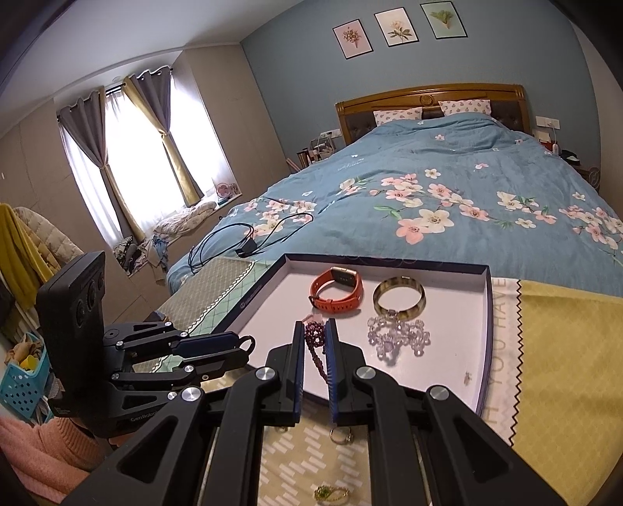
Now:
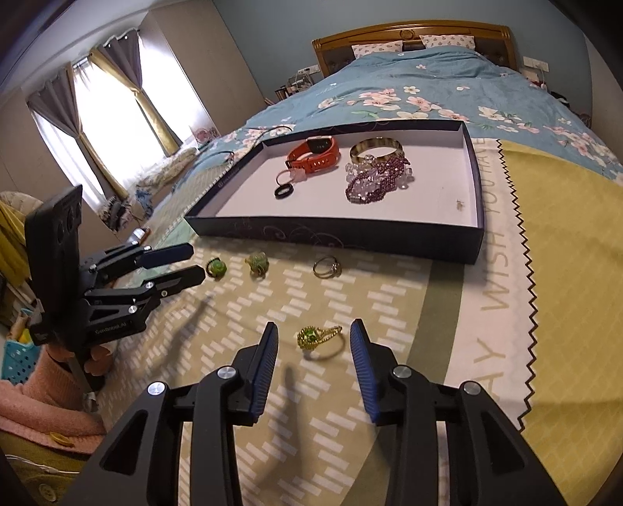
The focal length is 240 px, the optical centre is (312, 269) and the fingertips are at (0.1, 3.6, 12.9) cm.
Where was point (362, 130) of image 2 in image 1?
[387, 265]
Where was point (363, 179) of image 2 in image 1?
[383, 334]
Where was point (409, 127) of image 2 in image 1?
[434, 268]
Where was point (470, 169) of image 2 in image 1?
[486, 329]
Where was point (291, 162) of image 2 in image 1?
[315, 300]
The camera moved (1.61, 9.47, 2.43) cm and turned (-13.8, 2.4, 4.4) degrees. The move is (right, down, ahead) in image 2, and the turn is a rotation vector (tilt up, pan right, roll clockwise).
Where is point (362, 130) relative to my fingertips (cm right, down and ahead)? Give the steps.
In image 1: (387, 265)
Lens distortion: too large to triangulate
Estimated depth ≈ 26.2 cm
Right of the camera ≈ 6.3 cm
Down from the camera ≈ -17.7 cm
From the fingertips = (right, down, depth) - fingertips = (6.3, -17.7, 26.2) - (0.1, 3.6, 12.9) = (6.2, -21.3, 13.3) cm
Between the fingers? no
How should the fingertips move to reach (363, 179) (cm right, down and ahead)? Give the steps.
In image 1: (383, 334)
Lens distortion: too large to triangulate
Estimated depth ≈ 20.6 cm
Right of the camera ≈ 4.6 cm
Down from the camera ≈ -8.3 cm
From the fingertips = (right, down, depth) - fingertips = (4.6, -8.3, 20.6) - (0.1, 3.6, 12.9) = (4.5, -11.9, 7.7) cm
Between the fingers? no
